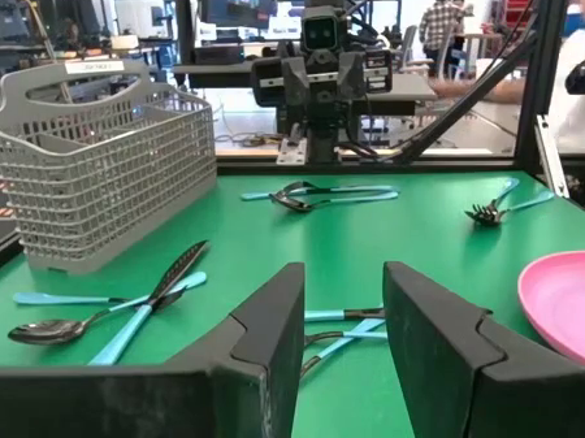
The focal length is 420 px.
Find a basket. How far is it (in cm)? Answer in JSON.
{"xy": [105, 160], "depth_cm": 45.2}
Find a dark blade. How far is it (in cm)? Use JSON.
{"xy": [189, 256], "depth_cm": 46.7}
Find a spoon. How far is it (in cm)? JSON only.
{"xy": [53, 332], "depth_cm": 33.4}
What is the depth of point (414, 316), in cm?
8.5
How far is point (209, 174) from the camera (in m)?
0.67
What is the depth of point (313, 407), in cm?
27.9
